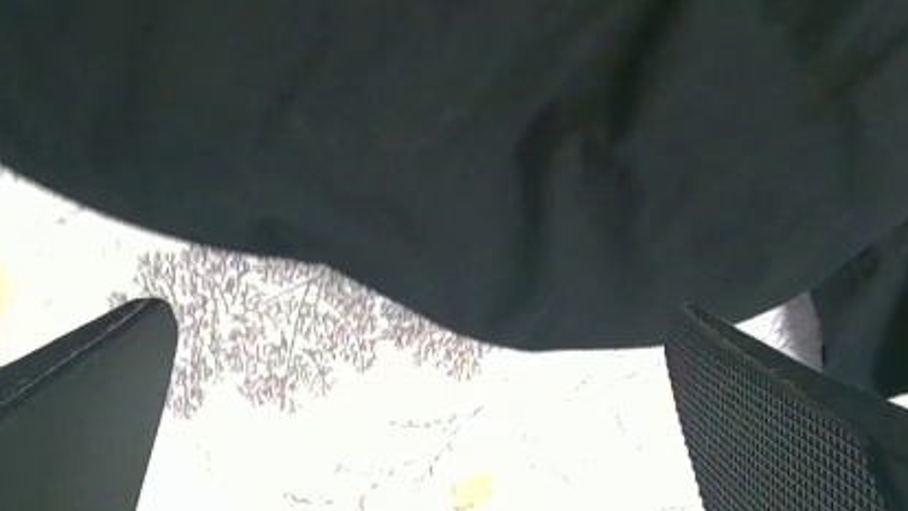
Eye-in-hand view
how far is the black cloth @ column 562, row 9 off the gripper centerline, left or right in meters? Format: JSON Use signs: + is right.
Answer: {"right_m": 0.041}
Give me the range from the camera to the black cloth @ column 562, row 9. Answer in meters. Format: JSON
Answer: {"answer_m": 0.247}
